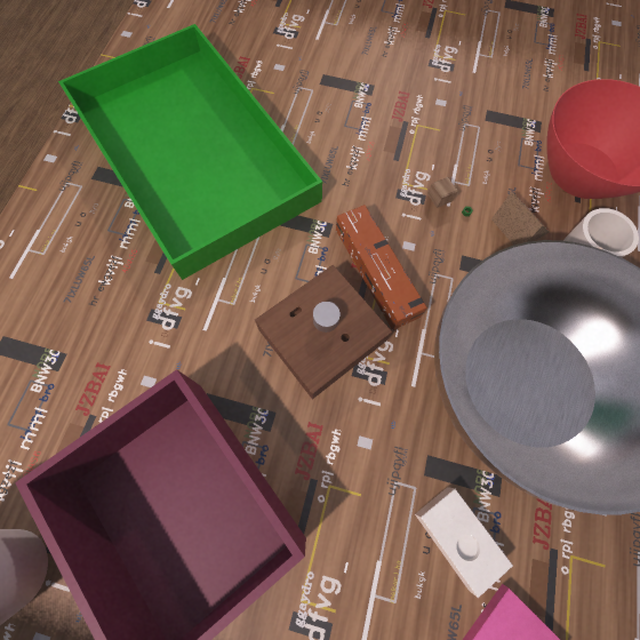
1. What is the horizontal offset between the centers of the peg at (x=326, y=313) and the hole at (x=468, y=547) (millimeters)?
218 mm
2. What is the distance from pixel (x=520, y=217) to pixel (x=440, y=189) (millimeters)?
86 mm
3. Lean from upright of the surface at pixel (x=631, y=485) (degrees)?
23°
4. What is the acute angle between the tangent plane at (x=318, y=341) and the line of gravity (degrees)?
90°
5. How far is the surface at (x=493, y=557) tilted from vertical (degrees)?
90°
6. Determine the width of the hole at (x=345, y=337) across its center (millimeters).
8 mm
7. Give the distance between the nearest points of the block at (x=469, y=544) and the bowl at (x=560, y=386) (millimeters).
35 mm
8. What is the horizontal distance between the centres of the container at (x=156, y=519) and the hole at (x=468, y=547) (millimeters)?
232 mm
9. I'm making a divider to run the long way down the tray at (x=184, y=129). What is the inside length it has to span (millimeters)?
268 mm
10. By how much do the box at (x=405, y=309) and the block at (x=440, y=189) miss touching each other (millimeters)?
82 mm
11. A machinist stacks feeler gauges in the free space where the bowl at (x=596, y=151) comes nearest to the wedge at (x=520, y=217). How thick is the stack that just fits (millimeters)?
41 mm
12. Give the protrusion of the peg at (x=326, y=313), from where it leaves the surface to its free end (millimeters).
16 mm
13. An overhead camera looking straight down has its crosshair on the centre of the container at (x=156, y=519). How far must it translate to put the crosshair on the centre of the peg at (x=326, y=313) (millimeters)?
198 mm
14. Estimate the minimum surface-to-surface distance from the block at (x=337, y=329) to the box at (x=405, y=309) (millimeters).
12 mm
